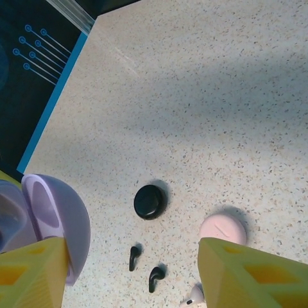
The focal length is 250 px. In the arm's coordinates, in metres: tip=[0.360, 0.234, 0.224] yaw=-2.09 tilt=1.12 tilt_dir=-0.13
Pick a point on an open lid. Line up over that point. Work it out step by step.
Open lid: at (61, 219)
Spot straight below the gripper: (273, 279)
Error right in the image ≈ -0.014 m
Error up in the image ≈ 0.010 m
Image right, in the arm's axes = (cos(yaw), sin(yaw)) = (cos(-2.09), sin(-2.09)) = (-0.496, -0.868)
Image up, in the arm's axes = (-sin(yaw), cos(yaw)) = (0.868, -0.496)
Move = error right × image right + error up × image up = -0.014 × (-0.496, -0.868) + 0.010 × (0.868, -0.496) = (0.016, 0.007) m
Target = tip + move = (0.360, 0.234) + (0.016, 0.007) = (0.376, 0.241) m
Distance to move = √(0.016² + 0.007²) = 0.017 m
Already lined up (within 0.02 m)? 0.017 < 0.02, so yes
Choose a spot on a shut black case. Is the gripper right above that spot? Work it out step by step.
Shut black case: at (148, 202)
Spot straight below the gripper: (273, 279)
Error right in the image ≈ -0.124 m
Error up in the image ≈ 0.101 m
Image right, in the arm's axes = (cos(yaw), sin(yaw)) = (cos(-2.09), sin(-2.09)) = (-0.496, -0.868)
Image up, in the arm's axes = (-sin(yaw), cos(yaw)) = (0.868, -0.496)
Move = error right × image right + error up × image up = -0.124 × (-0.496, -0.868) + 0.101 × (0.868, -0.496) = (0.149, 0.058) m
Target = tip + move = (0.360, 0.234) + (0.149, 0.058) = (0.509, 0.292) m
Distance to move = √(0.149² + 0.058²) = 0.160 m
Lined up (within 0.02 m)? 0.160 ≥ 0.02, so no
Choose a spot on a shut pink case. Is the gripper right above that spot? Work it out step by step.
Shut pink case: at (223, 228)
Spot straight below the gripper: (273, 279)
Error right in the image ≈ -0.032 m
Error up in the image ≈ 0.050 m
Image right, in the arm's axes = (cos(yaw), sin(yaw)) = (cos(-2.09), sin(-2.09)) = (-0.496, -0.868)
Image up, in the arm's axes = (-sin(yaw), cos(yaw)) = (0.868, -0.496)
Move = error right × image right + error up × image up = -0.032 × (-0.496, -0.868) + 0.050 × (0.868, -0.496) = (0.059, 0.003) m
Target = tip + move = (0.360, 0.234) + (0.059, 0.003) = (0.419, 0.237) m
Distance to move = √(0.059² + 0.003²) = 0.059 m
Lined up (within 0.02 m)? 0.059 ≥ 0.02, so no
